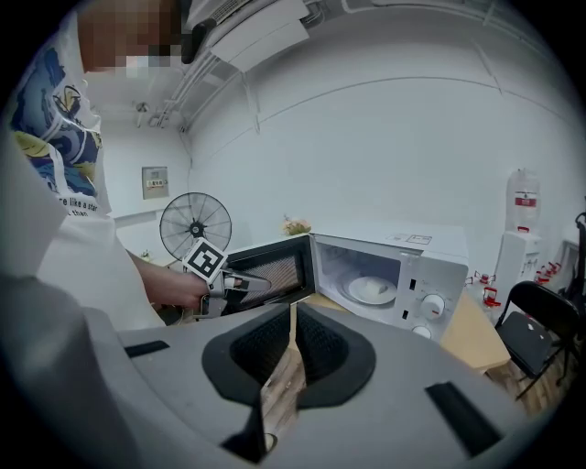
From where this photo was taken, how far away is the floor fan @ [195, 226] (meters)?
1.321 meters
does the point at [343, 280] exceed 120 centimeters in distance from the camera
no
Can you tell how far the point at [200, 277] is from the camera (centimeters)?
22.4 centimeters
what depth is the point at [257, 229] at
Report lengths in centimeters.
156.1 centimeters
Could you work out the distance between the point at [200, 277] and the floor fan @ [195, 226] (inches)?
56.1 inches
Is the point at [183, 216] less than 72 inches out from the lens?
yes
